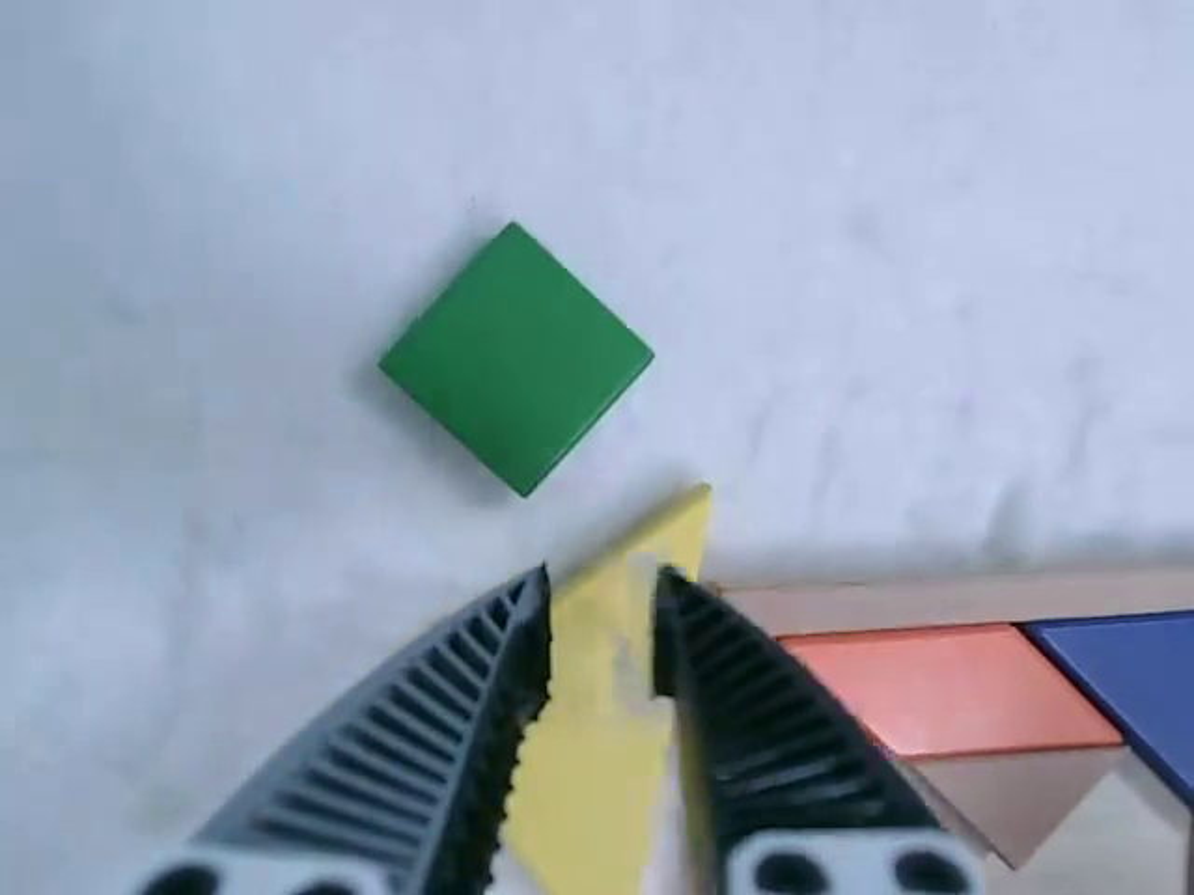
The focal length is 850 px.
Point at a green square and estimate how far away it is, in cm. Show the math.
Position in the image: (519, 355)
Edge pixels: (442, 290), (590, 427)
Span in the image = √((590 - 442)² + (427 - 290)²) = 202 px
Physical span ≈ 3.5 cm
Depth = focal length × physical span / span in the image = 850 × 3.5 / 202 = 14.7 cm
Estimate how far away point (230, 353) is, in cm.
14.8
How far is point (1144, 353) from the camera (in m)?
0.164
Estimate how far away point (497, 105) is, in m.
0.157
